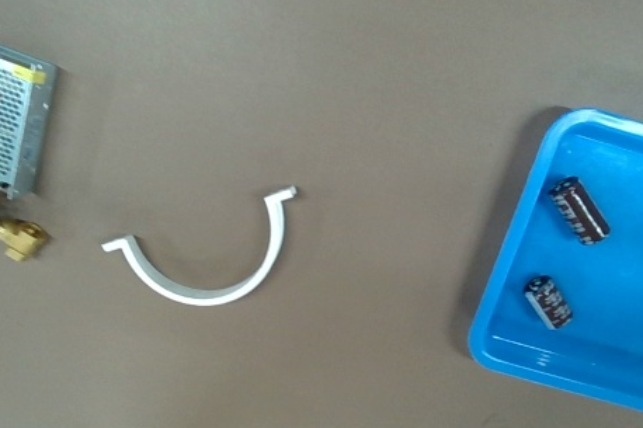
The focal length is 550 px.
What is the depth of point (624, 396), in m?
0.545
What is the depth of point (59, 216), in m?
0.553
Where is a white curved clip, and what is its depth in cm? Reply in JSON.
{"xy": [179, 292], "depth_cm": 55.5}
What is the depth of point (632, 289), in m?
0.545
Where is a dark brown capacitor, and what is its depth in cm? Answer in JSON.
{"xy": [567, 194], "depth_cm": 49.3}
